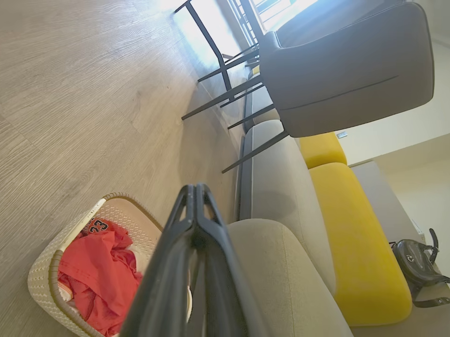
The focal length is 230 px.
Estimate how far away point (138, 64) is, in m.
0.975
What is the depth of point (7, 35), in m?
0.540
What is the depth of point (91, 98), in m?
0.698
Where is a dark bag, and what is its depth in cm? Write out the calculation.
Location: (416, 262)
Endpoints: (416, 241), (441, 304)
Apparent size = √((441 - 416)² + (304 - 241)²) = 68 px
Real size ≈ 42.0 cm
Distance from the camera = focal length × real size / apparent size = 230 × 42.0 / 68 = 142.1 cm
